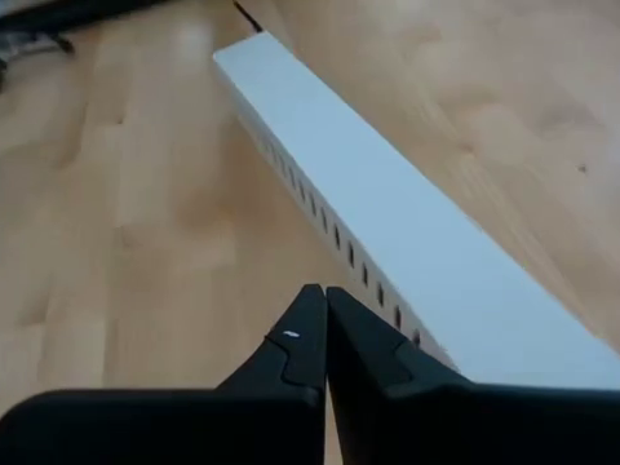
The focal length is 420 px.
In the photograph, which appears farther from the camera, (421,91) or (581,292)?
(421,91)

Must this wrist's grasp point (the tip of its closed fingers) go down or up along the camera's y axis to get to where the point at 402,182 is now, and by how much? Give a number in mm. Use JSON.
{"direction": "up", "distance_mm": 46}

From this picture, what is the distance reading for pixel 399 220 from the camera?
0.224 m

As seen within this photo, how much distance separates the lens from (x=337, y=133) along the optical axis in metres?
0.261

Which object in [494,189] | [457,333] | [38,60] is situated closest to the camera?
[457,333]

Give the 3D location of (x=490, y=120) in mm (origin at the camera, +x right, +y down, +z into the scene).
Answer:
(131, -82, 318)

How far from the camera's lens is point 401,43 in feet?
1.273

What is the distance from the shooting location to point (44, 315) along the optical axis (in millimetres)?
259

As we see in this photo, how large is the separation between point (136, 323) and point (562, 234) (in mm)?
260

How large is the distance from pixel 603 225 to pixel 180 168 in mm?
286

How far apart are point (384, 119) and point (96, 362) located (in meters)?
0.263

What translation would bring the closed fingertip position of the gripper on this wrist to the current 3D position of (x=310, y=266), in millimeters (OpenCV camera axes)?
(-2, 2, 152)

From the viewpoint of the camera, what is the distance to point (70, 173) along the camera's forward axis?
1.103ft

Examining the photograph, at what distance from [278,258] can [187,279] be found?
59 millimetres

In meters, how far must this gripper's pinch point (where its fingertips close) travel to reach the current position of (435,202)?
0.139

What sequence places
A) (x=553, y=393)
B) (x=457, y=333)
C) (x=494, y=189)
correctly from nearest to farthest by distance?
(x=553, y=393)
(x=457, y=333)
(x=494, y=189)

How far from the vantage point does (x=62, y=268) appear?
0.280m

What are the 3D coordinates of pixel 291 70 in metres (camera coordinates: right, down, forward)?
(-0.014, -0.118, 0.306)

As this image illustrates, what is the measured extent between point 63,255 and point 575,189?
34.4 centimetres

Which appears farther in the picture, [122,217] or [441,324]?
[122,217]

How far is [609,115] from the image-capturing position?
1.014ft

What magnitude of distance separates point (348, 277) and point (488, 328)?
9.1 centimetres

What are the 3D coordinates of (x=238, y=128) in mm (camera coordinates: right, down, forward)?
(-60, -86, 345)

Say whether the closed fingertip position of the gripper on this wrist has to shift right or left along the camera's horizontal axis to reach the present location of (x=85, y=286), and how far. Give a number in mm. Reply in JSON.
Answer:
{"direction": "left", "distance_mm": 151}

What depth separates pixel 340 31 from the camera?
1.352 ft

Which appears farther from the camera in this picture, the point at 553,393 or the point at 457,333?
the point at 457,333

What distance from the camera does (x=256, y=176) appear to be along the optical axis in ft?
1.020
